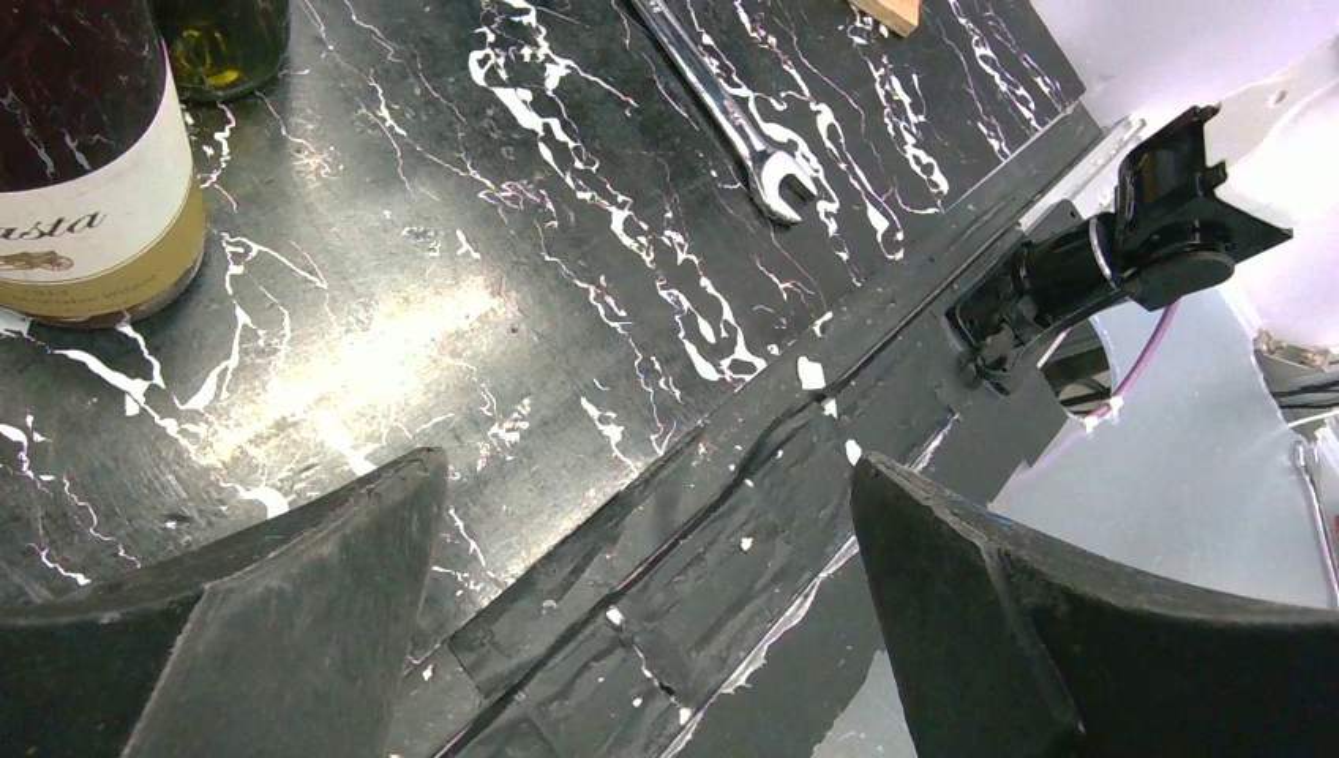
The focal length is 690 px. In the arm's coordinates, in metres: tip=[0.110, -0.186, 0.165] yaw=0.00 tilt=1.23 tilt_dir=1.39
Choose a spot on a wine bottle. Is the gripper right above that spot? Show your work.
Wine bottle: at (100, 190)
Going straight down, the gripper lands at: (478, 530)
Error right in the picture ~ -0.123 m
Error up in the picture ~ 0.070 m
Picture right, in the arm's axes = (cos(yaw), sin(yaw)) = (cos(0.00), sin(0.00)) = (1.000, 0.000)
Picture up, in the arm's axes = (-sin(yaw), cos(yaw)) = (0.000, 1.000)
Move = error right * picture right + error up * picture up = -0.123 * (1.000, 0.000) + 0.070 * (0.000, 1.000) = (-0.123, 0.070) m
Goal = tip + move = (0.110, -0.186) + (-0.123, 0.070) = (-0.013, -0.116) m
Length of the move = sqrt((-0.123)**2 + 0.070**2) = 0.142 m
Lined up (within 0.02 m)? 0.142 >= 0.02, so no
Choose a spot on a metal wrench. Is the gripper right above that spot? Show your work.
Metal wrench: at (774, 166)
Going straight down, the gripper lands at: (478, 530)
Error right in the picture ~ 0.154 m
Error up in the picture ~ 0.217 m
Picture right, in the arm's axes = (cos(yaw), sin(yaw)) = (cos(0.00), sin(0.00)) = (1.000, 0.000)
Picture up, in the arm's axes = (-sin(yaw), cos(yaw)) = (0.000, 1.000)
Move = error right * picture right + error up * picture up = 0.154 * (1.000, 0.000) + 0.217 * (0.000, 1.000) = (0.154, 0.217) m
Goal = tip + move = (0.110, -0.186) + (0.154, 0.217) = (0.264, 0.031) m
Length of the move = sqrt(0.154**2 + 0.217**2) = 0.266 m
Lined up (within 0.02 m)? 0.266 >= 0.02, so no
